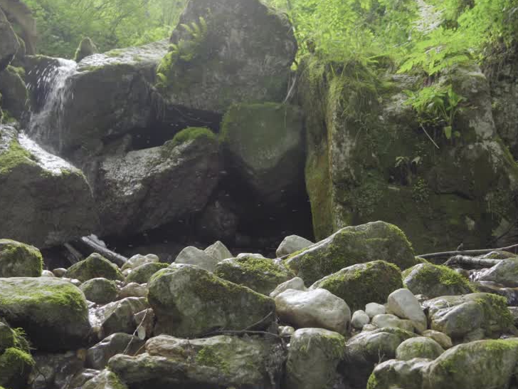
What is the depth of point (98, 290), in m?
4.352
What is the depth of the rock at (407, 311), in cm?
389.5
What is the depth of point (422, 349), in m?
3.346
